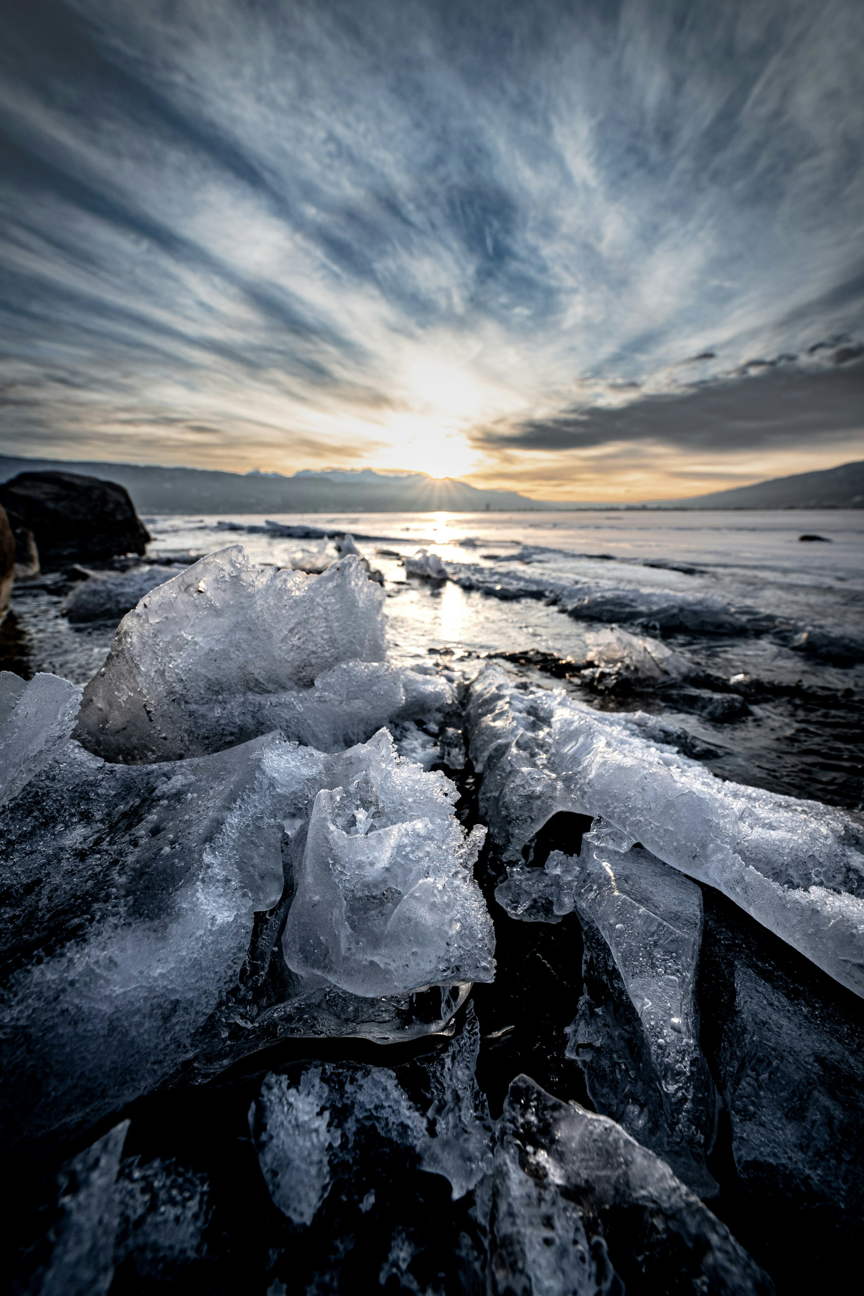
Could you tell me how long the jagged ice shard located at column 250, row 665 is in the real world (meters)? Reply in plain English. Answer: I make the jagged ice shard located at column 250, row 665 about 0.326m.
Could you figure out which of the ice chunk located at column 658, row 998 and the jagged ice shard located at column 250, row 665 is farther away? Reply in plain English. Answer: The jagged ice shard is further away.
